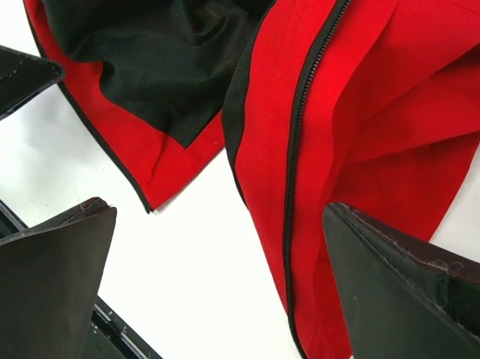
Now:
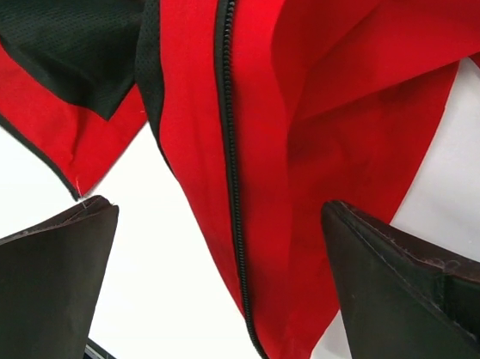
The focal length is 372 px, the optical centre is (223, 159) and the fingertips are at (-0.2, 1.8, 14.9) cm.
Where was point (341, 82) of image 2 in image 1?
[386, 137]
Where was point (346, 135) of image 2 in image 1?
[384, 180]
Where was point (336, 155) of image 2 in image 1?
[375, 196]
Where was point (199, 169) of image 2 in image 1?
[266, 195]
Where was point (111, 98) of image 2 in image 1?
[191, 130]
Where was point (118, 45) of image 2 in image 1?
[202, 88]
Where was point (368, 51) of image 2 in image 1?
[409, 115]
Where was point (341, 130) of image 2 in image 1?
[380, 176]
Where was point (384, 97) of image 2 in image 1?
[418, 154]
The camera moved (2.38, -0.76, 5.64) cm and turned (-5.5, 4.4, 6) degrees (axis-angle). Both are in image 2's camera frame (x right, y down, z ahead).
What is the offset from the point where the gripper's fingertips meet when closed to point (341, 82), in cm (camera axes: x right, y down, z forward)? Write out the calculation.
In image 1: (386, 137)
Lens distortion: small
Corrected for the turn = (386, 137) rotated by (5.5, -4.4, -6) degrees = (350, 87)
Shift in x = 350 - 341 = 9 px, too small to triangulate
Depth ~ 18.3 cm
Right of the camera = (x - centre x) * depth / focal length = (341 - 223) * 18.3 / 372 = 5.8 cm
Down from the camera = (y - centre y) * depth / focal length = (82 - 159) * 18.3 / 372 = -3.8 cm
From the fingertips = (right, down, depth) - fingertips = (5.8, -3.8, 18.3) - (-0.2, 1.8, 14.9) = (6.0, -5.6, 3.4) cm
Between the fingers? no
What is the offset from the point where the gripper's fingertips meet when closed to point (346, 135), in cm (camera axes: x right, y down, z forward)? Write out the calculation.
In image 1: (384, 180)
Lens distortion: small
Corrected for the turn = (384, 180) rotated by (5.5, -4.4, -6) degrees = (351, 129)
Shift in y = 129 - 135 = -6 px, too small to triangulate
Depth ~ 20.8 cm
Right of the camera = (x - centre x) * depth / focal length = (346 - 223) * 20.8 / 372 = 6.9 cm
Down from the camera = (y - centre y) * depth / focal length = (135 - 159) * 20.8 / 372 = -1.3 cm
From the fingertips = (right, down, depth) - fingertips = (6.9, -1.3, 20.8) - (-0.2, 1.8, 14.9) = (7.1, -3.1, 5.9) cm
Between the fingers? no
